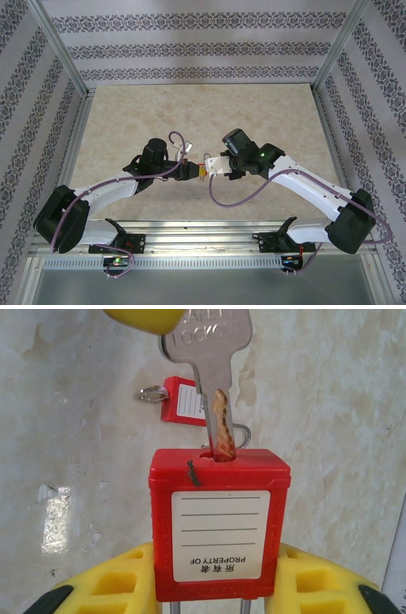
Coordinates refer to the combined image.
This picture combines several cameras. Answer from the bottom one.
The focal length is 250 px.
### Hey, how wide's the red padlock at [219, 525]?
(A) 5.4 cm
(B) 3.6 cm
B

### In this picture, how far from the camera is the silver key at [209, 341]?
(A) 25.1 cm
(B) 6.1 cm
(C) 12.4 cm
B

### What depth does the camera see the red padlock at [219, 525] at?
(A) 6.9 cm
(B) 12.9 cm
A

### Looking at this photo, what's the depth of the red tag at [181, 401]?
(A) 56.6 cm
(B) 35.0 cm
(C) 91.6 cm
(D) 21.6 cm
D

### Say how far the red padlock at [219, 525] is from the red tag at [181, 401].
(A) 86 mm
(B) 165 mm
B

